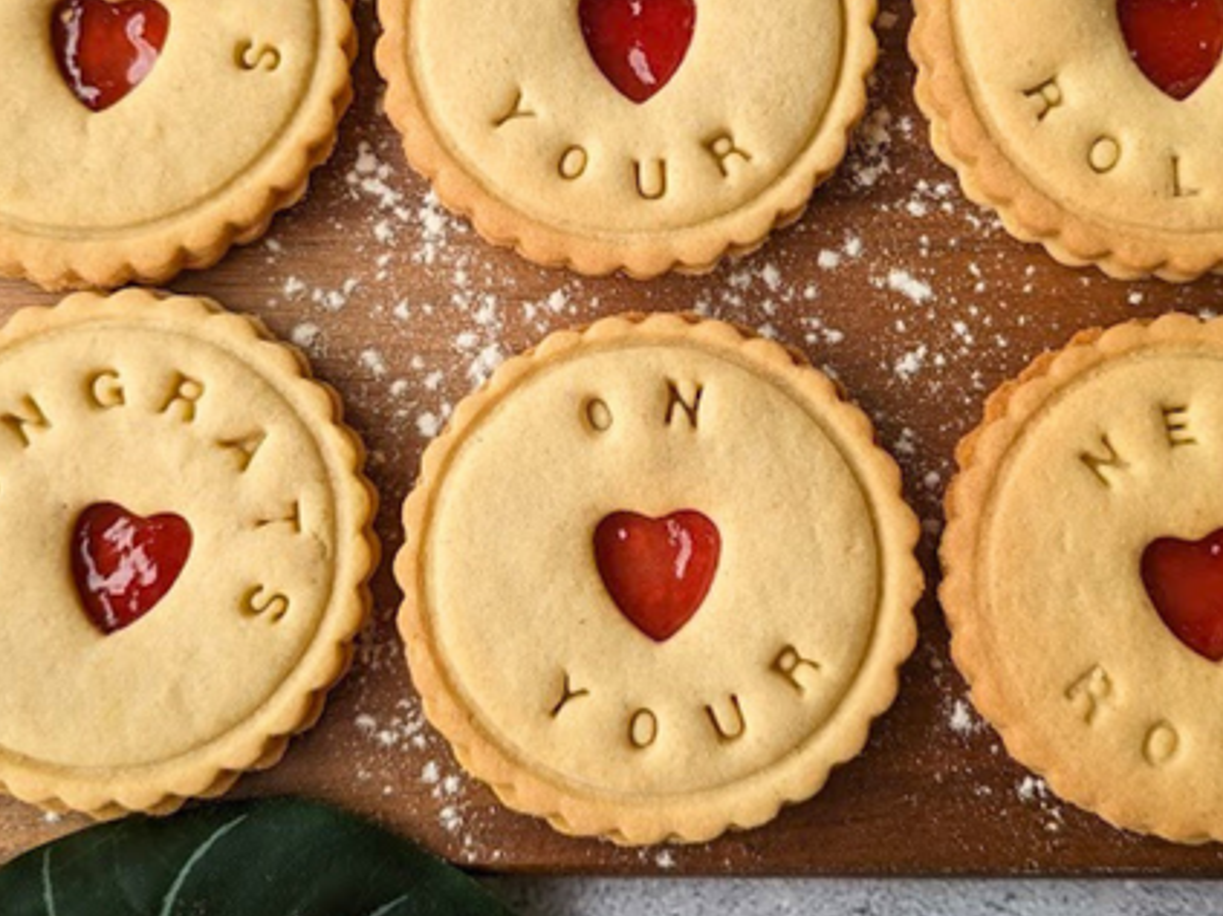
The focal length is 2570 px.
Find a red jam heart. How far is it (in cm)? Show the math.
Pixel: (657, 567)
Opposite edges: (631, 512), (683, 625)
Span in pixels = √((683 - 631)² + (625 - 512)²) = 124 px
Physical span ≈ 1.6 cm
Distance = focal length × physical span / span in pixels = 2570 × 1.6 / 124 = 33.2 cm
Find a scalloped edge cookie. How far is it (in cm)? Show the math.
Pixel: (252, 729)
Opposite edges: (39, 804), (252, 319)
Span in pixels = √((252 - 39)² + (804 - 319)²) = 530 px
Physical span ≈ 6.8 cm
Distance = focal length × physical span / span in pixels = 2570 × 6.8 / 530 = 33.0 cm
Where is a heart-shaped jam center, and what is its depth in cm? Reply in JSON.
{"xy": [1204, 588], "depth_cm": 33.4}
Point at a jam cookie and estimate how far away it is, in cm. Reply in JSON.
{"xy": [1204, 576], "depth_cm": 33.4}
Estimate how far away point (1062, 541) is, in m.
0.332
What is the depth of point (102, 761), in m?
0.327
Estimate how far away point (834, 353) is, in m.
0.343
